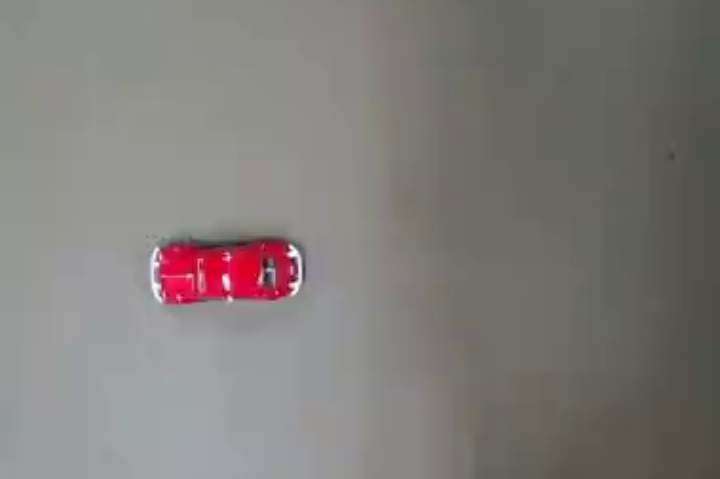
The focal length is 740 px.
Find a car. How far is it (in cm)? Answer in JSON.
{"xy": [225, 274], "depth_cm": 56.5}
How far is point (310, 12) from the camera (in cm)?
56.4
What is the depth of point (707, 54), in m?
0.570
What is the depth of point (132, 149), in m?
0.577
